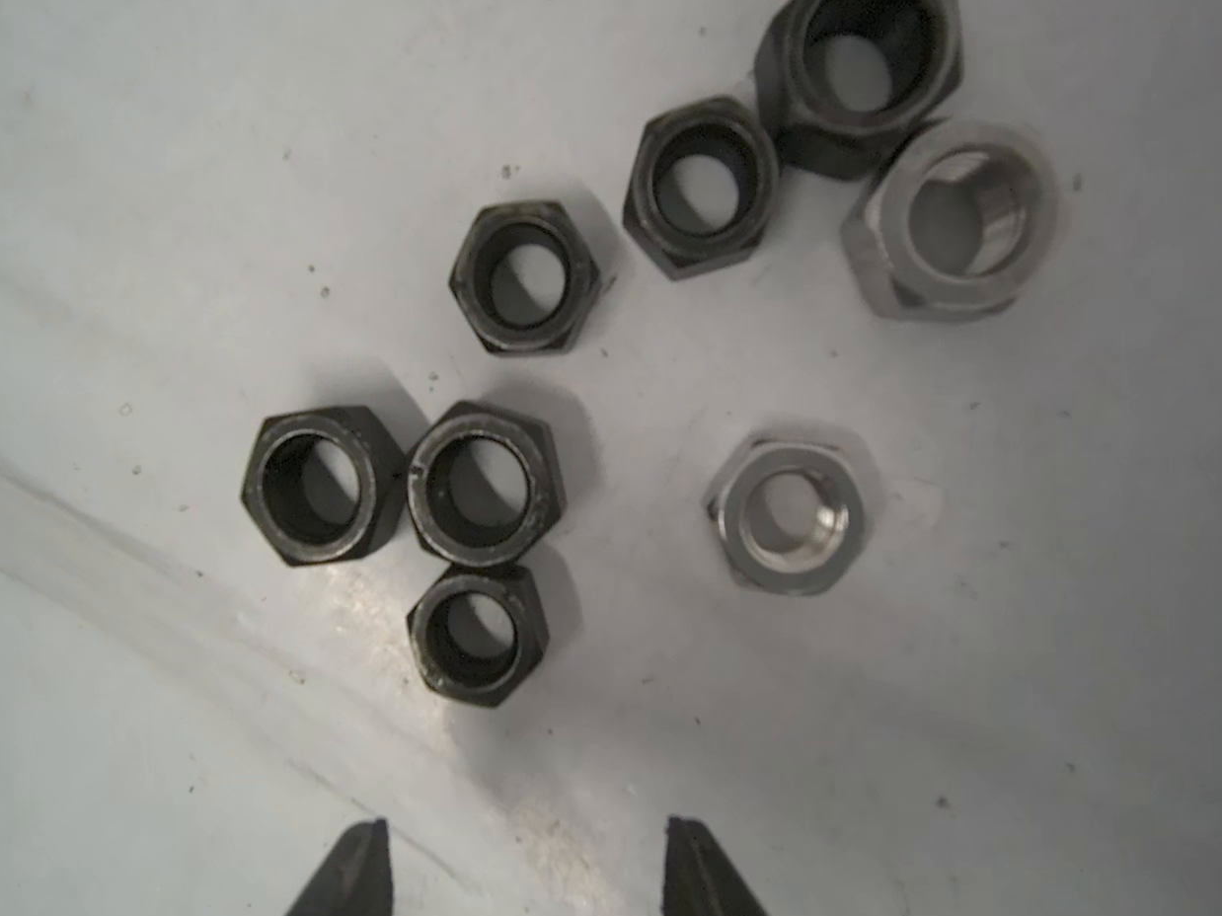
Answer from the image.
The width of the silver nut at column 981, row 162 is 24mm.
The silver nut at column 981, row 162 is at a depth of 91mm.
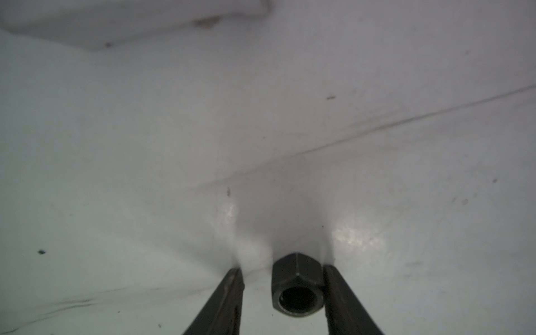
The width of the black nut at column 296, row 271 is 23mm.
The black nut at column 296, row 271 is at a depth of 81mm.
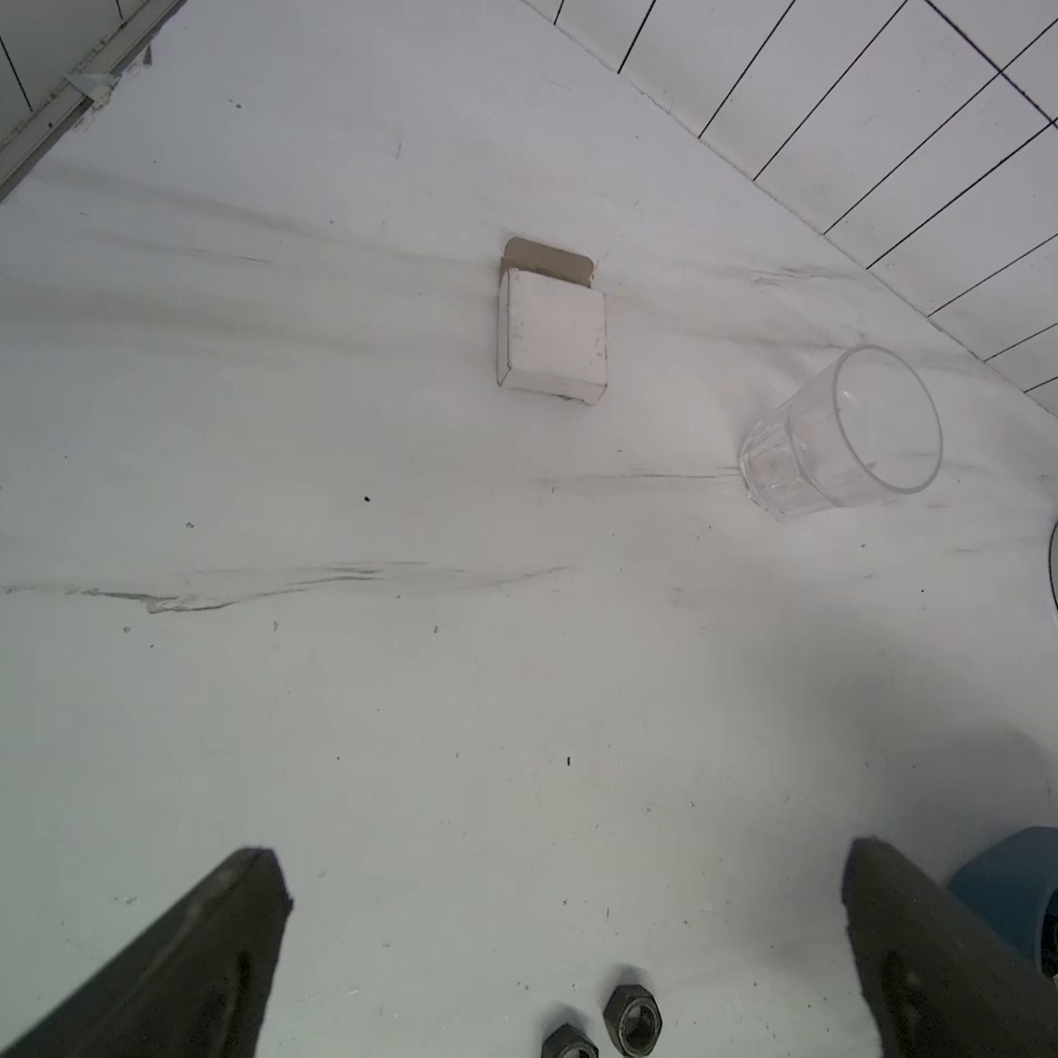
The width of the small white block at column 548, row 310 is 65mm.
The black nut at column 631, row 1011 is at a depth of 285mm.
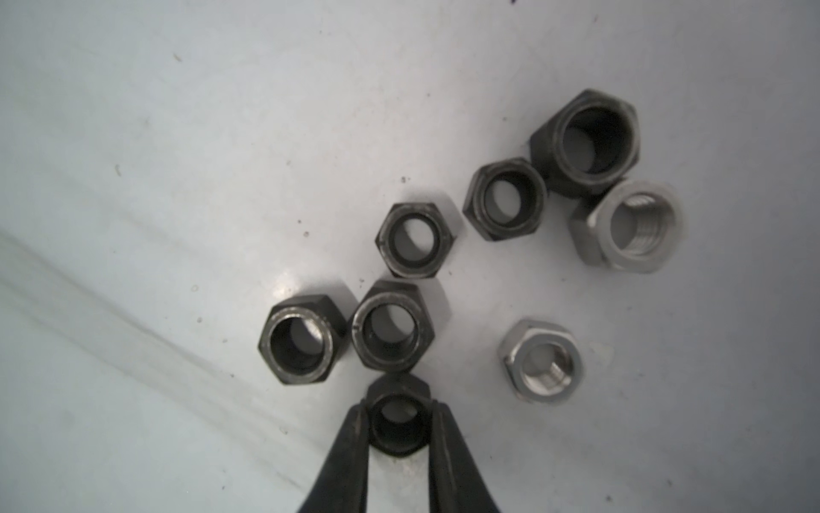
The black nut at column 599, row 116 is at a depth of 78mm.
